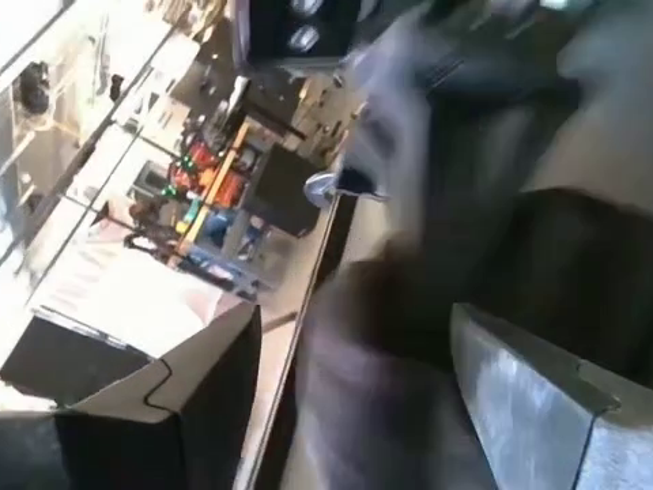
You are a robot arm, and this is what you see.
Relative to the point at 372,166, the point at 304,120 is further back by 4.5 m.
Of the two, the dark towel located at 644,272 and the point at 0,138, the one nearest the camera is the dark towel located at 644,272.
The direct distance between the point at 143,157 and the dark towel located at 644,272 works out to 4.6 m.
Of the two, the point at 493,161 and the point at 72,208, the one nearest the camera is the point at 493,161.
